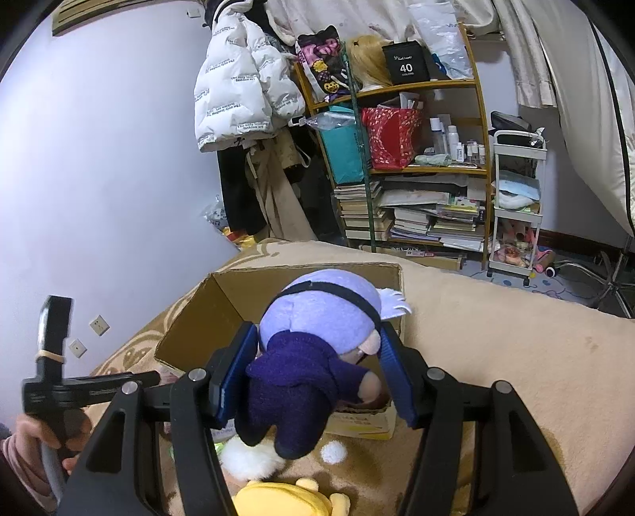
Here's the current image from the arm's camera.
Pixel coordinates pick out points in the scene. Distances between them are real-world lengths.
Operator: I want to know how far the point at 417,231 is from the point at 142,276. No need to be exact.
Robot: ~1344 mm
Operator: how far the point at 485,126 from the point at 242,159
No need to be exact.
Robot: ~982 mm
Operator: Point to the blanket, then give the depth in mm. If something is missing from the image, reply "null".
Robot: 496,357, 214 mm
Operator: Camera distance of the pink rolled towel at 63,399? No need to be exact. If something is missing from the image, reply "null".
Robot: null
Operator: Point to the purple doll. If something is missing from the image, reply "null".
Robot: 314,357
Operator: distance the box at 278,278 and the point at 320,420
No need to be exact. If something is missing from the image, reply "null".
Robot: ~216 mm
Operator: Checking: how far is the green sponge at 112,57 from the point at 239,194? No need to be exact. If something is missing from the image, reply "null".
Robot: null
